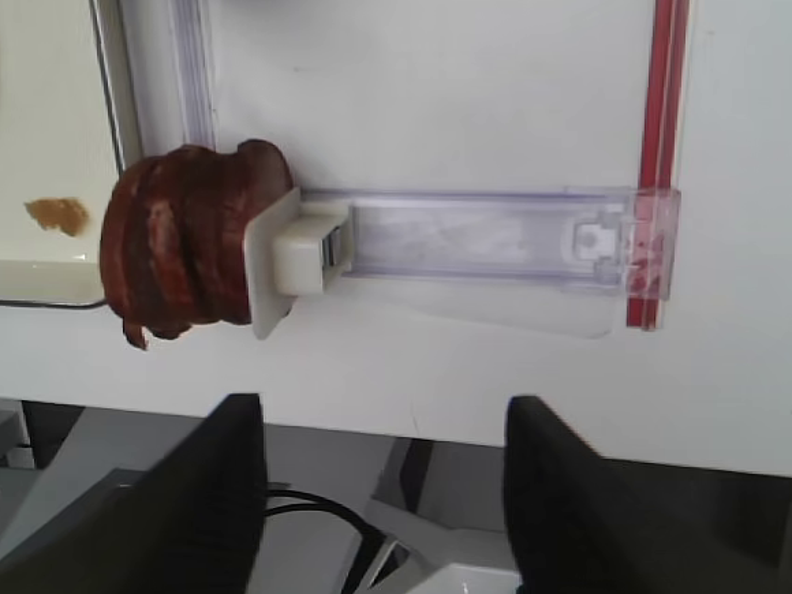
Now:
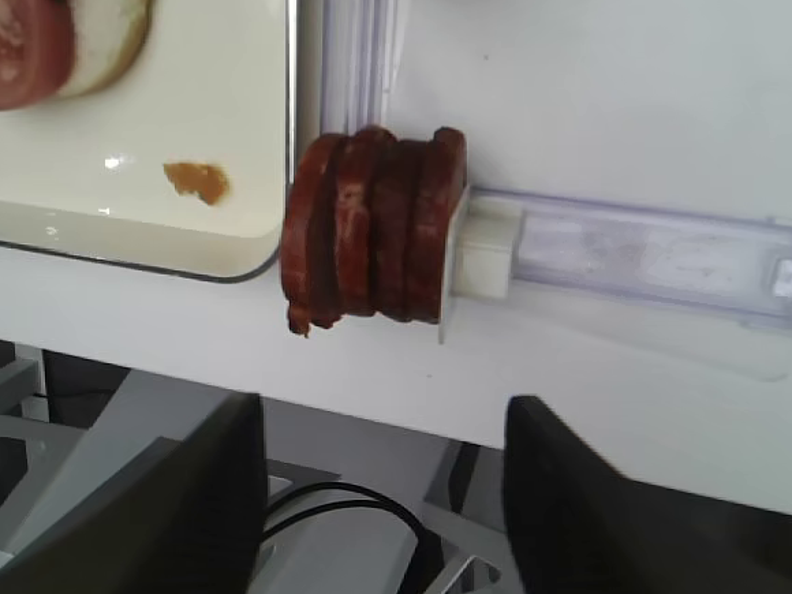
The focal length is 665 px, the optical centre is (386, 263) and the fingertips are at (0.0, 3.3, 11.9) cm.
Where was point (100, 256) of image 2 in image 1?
out of view
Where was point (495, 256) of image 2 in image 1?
[303, 253]
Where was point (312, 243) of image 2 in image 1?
[130, 261]
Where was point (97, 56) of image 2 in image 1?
out of view
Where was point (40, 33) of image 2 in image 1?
out of view
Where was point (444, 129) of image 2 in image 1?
[250, 141]
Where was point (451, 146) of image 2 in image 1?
[251, 157]
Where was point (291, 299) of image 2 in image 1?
[121, 316]
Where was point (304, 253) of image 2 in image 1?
[122, 270]
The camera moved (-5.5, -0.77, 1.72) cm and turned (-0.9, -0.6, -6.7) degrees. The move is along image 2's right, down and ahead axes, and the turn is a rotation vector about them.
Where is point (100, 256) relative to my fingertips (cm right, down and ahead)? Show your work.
Match in image 1: out of view, so can't triangulate
Depth by eye ≈ 25.5 cm
Right of the camera = (x - centre x) · depth / focal length = (100 - 386) · 25.5 / 665 = -11.0 cm
Down from the camera = (y - centre y) · depth / focal length = (256 - 263) · 25.5 / 665 = -0.3 cm
From the fingertips = (right, down, depth) - fingertips = (-11.0, -0.3, 25.5) - (0.0, 3.3, 11.9) = (-11.0, -3.6, 13.6) cm
Between the fingers? no
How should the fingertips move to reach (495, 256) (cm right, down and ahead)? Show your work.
Match in image 1: (303, 253)
Lens distortion: small
Corrected for the turn = (303, 253) rotated by (0.9, 0.6, 6.7) degrees = (312, 233)
Parallax in x = 312 - 495 = -183 px
Pixels from centre = 312 - 386 = -74 px
Depth = (focal length · move right - pixels from centre · move ahead) / parallax = (665 · (-5.5) - (-74) · 1.72) / (-183) = (-3657.5 - (-127.28)) / (-183) = -3530.22 / (-183) = 19.3 cm
Right of the camera = (x - centre x) · depth / focal length = (495 - 386) · 19.3 / 665 = 3.2 cm
Down from the camera = (y - centre y) · depth / focal length = (256 - 263) · 19.3 / 665 = -0.2 cm
From the fingertips = (right, down, depth) - fingertips = (3.2, -0.2, 19.3) - (0.0, 3.3, 11.9) = (3.2, -3.5, 7.4) cm
Between the fingers? no
